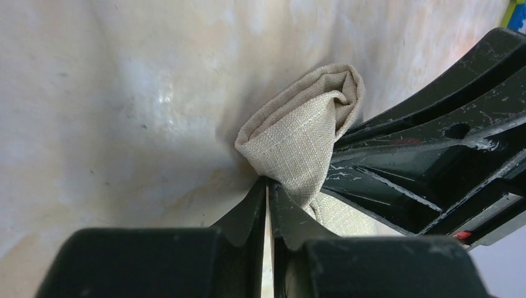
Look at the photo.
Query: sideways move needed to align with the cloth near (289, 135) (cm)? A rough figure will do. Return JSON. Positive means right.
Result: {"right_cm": 1}
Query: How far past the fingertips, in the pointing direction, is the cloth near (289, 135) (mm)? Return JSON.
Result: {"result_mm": 5}
